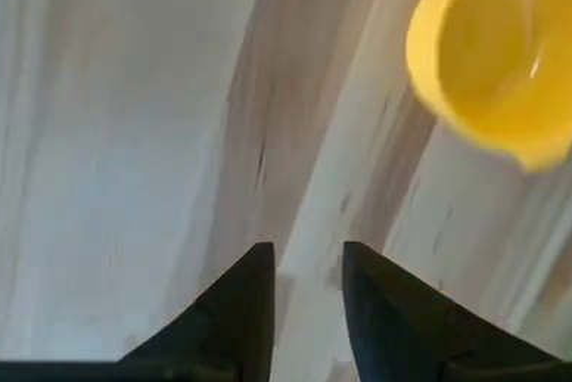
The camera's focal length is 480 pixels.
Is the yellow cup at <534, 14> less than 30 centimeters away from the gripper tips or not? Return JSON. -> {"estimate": true}
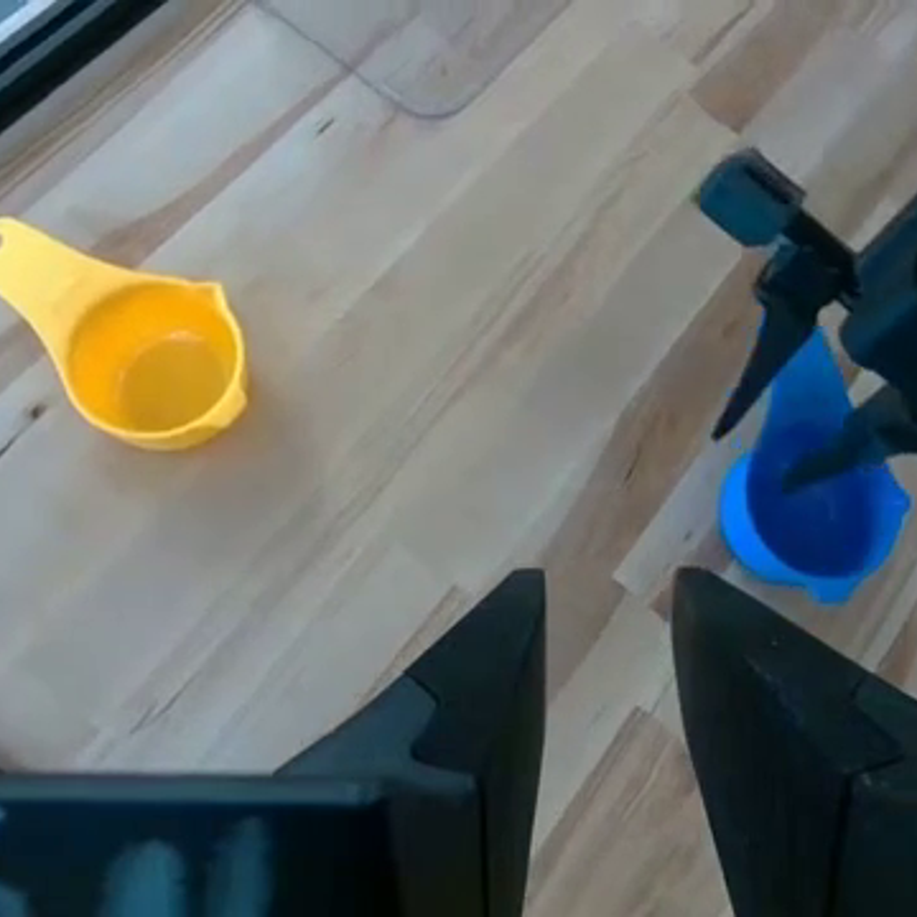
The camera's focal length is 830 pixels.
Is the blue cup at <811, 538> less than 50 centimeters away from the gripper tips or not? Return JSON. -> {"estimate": true}
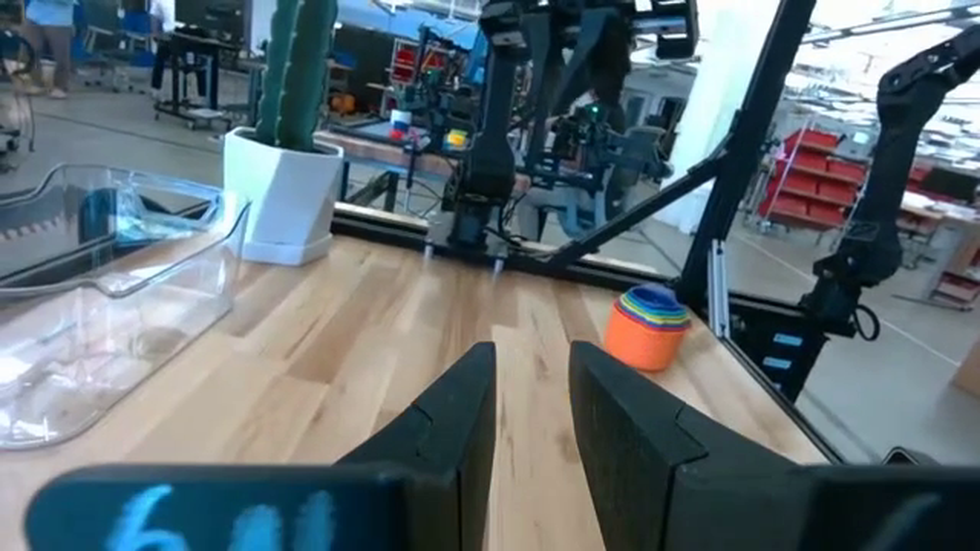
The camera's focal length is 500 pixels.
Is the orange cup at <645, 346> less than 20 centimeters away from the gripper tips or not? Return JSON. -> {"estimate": false}
